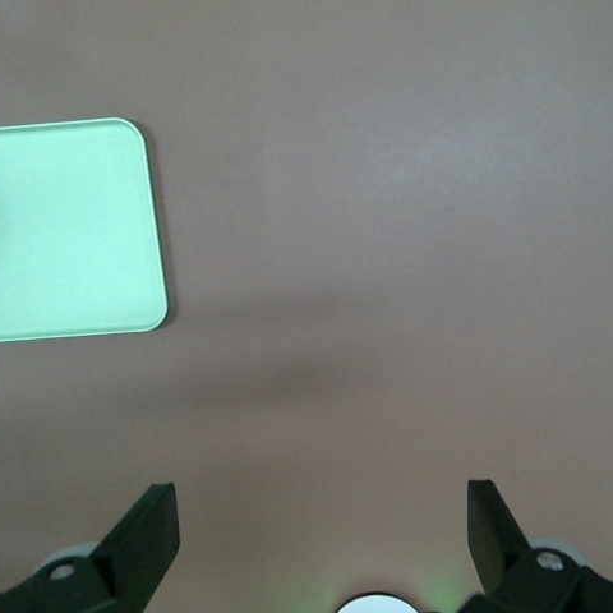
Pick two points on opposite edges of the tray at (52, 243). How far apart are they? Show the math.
Real size ≈ 26.5 cm
Edges: (41, 126), (56, 336)
Apparent size = sqrt((56 - 41)^2 + (336 - 126)^2) = 211 px
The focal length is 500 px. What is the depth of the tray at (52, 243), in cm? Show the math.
Depth = focal length * real size / apparent size = 500 * 26.5 / 211 = 62.8 cm
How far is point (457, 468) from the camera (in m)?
0.676
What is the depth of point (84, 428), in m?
0.675
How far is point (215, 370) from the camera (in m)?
0.658
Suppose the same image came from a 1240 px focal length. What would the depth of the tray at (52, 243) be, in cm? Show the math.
Depth = focal length * real size / apparent size = 1240 * 26.5 / 211 = 155.7 cm
